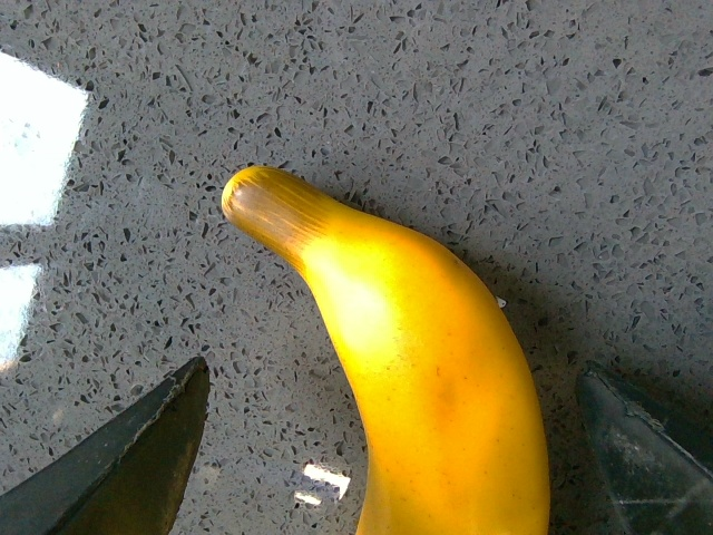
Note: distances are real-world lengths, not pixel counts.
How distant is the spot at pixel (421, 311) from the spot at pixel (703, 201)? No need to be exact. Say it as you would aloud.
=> nine centimetres
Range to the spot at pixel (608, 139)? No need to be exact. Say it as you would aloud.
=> eleven centimetres
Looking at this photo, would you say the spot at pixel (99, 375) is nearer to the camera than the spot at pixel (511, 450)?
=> nope
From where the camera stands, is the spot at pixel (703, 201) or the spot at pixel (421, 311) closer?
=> the spot at pixel (421, 311)
